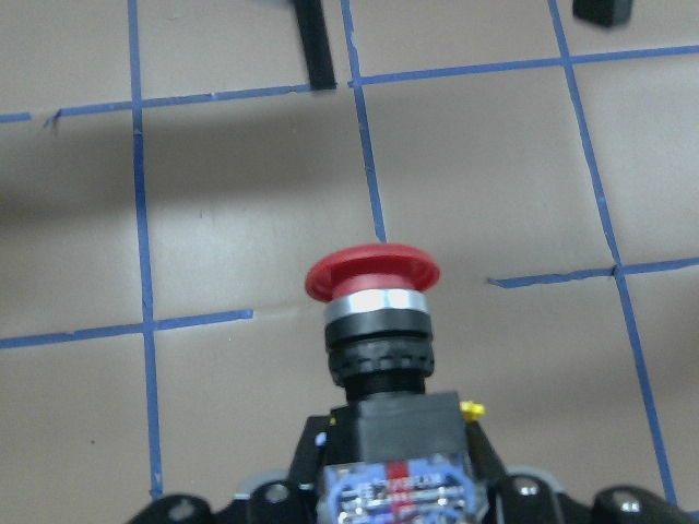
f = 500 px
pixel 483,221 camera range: 53 centimeters.
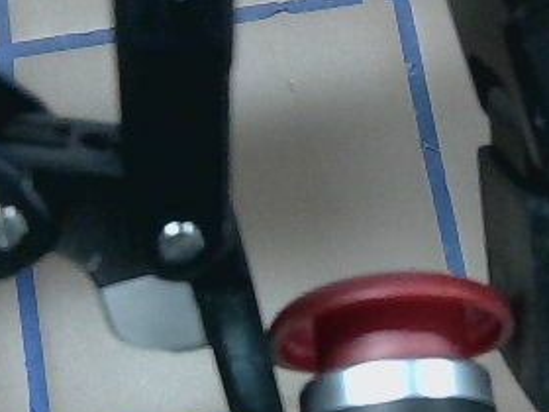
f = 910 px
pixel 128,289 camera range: 12 centimeters.
